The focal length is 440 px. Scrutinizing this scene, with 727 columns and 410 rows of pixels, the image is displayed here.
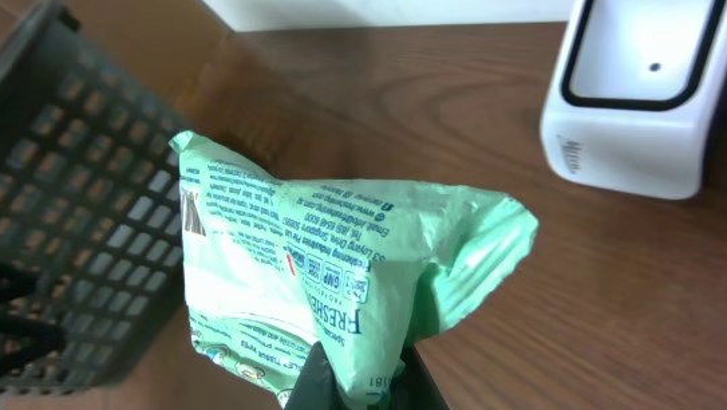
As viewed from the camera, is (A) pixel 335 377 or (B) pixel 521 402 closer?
(A) pixel 335 377

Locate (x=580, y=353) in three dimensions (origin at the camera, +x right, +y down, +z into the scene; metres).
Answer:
(0.132, 0.090, 0.265)

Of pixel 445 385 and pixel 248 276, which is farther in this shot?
pixel 445 385

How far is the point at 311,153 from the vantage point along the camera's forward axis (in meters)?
0.53

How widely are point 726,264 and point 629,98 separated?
0.351 feet

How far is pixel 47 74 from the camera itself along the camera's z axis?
347 mm

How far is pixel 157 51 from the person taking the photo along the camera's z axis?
2.729ft

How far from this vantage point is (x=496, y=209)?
3.46 inches

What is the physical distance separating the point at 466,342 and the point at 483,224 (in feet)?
0.80

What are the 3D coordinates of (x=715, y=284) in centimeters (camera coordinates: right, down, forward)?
(19.5, 4.4, 24.3)

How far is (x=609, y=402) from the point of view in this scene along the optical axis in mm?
245

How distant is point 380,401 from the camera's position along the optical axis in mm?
76

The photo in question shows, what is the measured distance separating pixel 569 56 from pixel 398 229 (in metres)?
0.26

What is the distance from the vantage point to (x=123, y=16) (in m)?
0.78

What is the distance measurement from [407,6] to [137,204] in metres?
0.37

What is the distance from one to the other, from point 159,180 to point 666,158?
43.2cm

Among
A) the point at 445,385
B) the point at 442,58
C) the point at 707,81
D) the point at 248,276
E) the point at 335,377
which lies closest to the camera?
the point at 335,377

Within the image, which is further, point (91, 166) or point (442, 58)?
point (442, 58)

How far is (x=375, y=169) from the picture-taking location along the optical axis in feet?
1.47

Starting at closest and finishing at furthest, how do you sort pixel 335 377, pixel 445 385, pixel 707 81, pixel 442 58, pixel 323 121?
pixel 335 377 < pixel 707 81 < pixel 445 385 < pixel 442 58 < pixel 323 121

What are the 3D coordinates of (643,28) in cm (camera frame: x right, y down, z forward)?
(16.9, -10.7, 26.9)

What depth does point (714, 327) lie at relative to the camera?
9.24 inches

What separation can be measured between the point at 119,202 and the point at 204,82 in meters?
0.49
